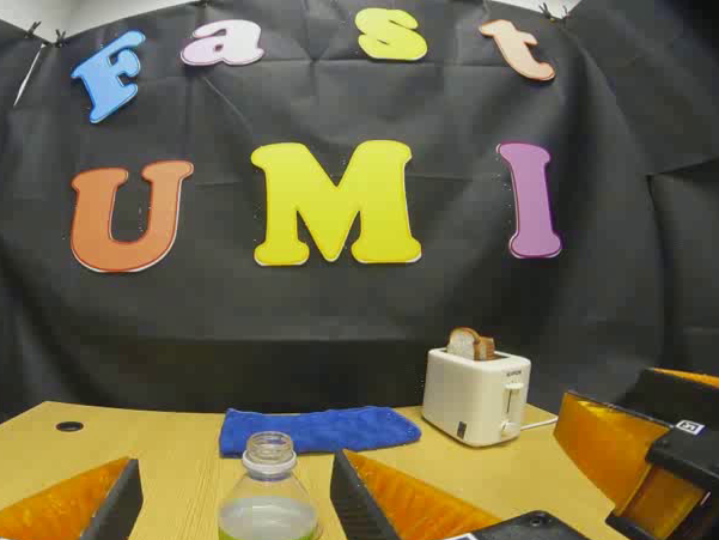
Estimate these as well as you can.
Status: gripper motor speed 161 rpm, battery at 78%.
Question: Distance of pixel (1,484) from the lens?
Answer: Approx. 0.228 metres

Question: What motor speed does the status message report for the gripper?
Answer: 161 rpm

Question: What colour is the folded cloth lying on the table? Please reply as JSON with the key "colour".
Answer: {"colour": "blue"}

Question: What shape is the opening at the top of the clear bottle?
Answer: The bottle's opening is round.

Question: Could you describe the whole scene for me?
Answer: A light wooden table stands in front of a black backdrop decorated with large colourful letters. On the table are a toaster holding bread, a folded cloth and an open clear bottle. Orange and black gripper parts reach in along the bottom and right of the view.

